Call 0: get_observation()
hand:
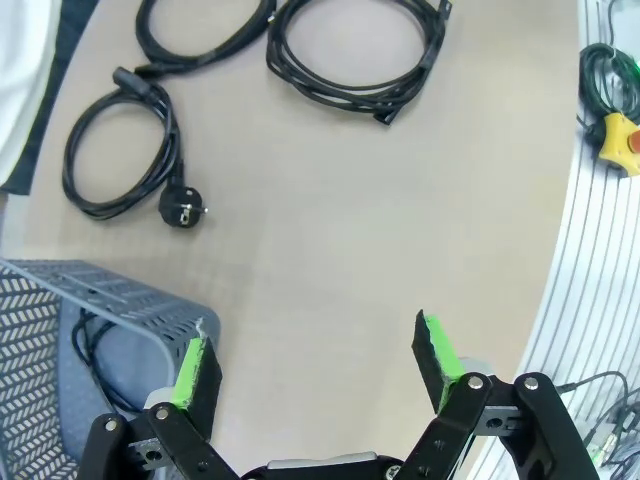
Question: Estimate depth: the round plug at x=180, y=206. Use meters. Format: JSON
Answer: {"value_m": 0.302}

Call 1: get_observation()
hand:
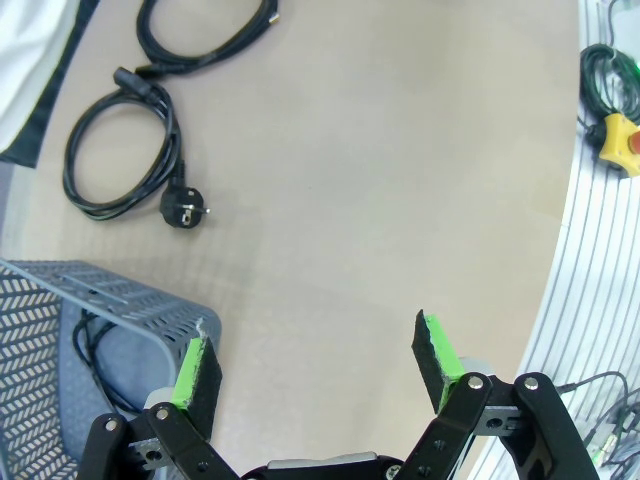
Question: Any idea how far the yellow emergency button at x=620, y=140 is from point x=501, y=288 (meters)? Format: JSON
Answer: {"value_m": 0.336}

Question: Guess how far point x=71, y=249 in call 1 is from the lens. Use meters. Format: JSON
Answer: {"value_m": 0.346}

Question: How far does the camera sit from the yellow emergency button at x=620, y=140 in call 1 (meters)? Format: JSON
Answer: {"value_m": 0.385}

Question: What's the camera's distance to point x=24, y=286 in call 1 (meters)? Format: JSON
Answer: {"value_m": 0.280}

